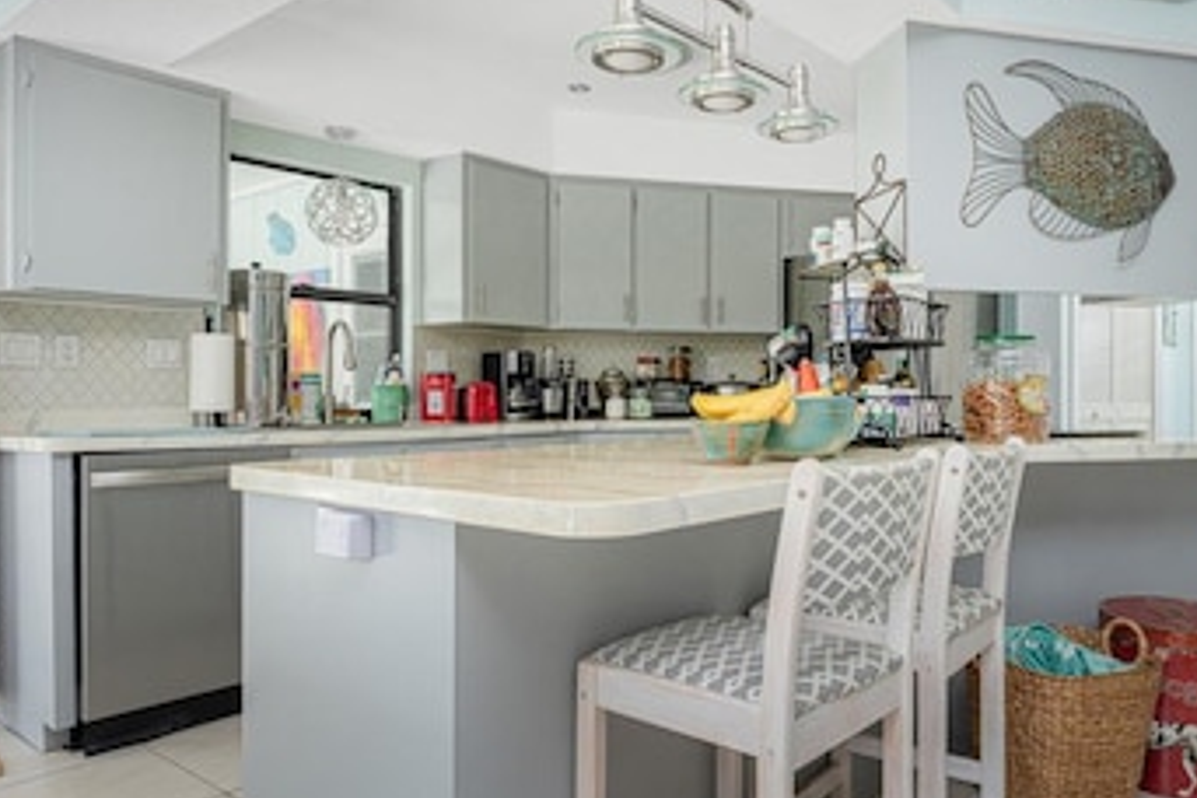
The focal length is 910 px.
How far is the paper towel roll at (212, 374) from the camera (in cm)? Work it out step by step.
Endpoints: (212, 332), (212, 416)
True span: about 33.1 cm
Span in pixels = 416 - 332 = 84 px
Depth = focal length * true span / span in pixels = 910 * 33.1 / 84 = 358.6 cm
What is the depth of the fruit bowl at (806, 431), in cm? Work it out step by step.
Endpoints: (769, 429), (857, 429)
True span: about 17.4 cm
Span in pixels = 857 - 769 = 88 px
Depth = focal length * true span / span in pixels = 910 * 17.4 / 88 = 179.9 cm
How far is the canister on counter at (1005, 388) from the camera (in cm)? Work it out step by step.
Endpoints: (1005, 334), (1005, 442)
True span: about 32.9 cm
Span in pixels = 442 - 334 = 108 px
Depth = focal length * true span / span in pixels = 910 * 32.9 / 108 = 277.2 cm
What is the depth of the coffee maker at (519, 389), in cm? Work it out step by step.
Endpoints: (520, 348), (522, 421)
True span: about 37.9 cm
Span in pixels = sqrt((522 - 520)^2 + (421 - 348)^2) = 73 px
Depth = focal length * true span / span in pixels = 910 * 37.9 / 73 = 472.5 cm
